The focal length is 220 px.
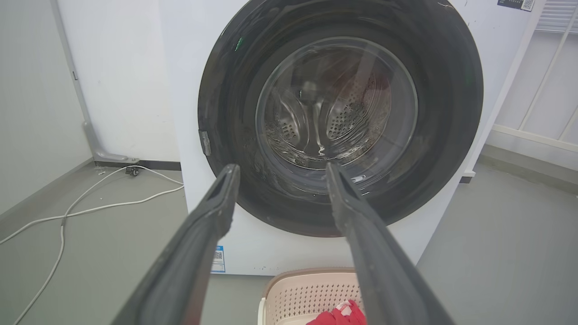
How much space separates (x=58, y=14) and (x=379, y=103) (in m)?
1.247

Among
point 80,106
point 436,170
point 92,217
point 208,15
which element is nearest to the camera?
point 208,15

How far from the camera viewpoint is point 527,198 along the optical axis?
1.098 m

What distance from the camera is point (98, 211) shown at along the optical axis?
0.858 metres

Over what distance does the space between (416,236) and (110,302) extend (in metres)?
0.813

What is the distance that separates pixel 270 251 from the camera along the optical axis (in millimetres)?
577

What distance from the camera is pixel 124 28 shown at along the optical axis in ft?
2.808

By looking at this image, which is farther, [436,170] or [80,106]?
[80,106]

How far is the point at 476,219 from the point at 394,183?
2.649ft

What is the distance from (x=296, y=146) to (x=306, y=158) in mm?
38

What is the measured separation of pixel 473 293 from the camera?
642 mm

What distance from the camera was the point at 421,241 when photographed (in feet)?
1.869

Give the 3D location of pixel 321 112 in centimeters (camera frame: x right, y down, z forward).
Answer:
(7.1, -9.2, 45.9)

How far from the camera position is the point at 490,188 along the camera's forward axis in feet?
3.836

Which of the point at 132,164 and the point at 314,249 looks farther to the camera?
the point at 132,164

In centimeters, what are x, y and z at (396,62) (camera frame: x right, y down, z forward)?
(18.4, -16.1, 37.0)

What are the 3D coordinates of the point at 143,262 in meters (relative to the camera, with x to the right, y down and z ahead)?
(-0.442, 0.325, 0.673)

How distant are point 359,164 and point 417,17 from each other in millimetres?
299

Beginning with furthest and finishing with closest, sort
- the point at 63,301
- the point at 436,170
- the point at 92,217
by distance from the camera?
the point at 92,217, the point at 63,301, the point at 436,170

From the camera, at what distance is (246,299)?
0.594 metres

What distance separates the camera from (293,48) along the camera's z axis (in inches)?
14.37

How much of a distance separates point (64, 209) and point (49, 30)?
0.702m
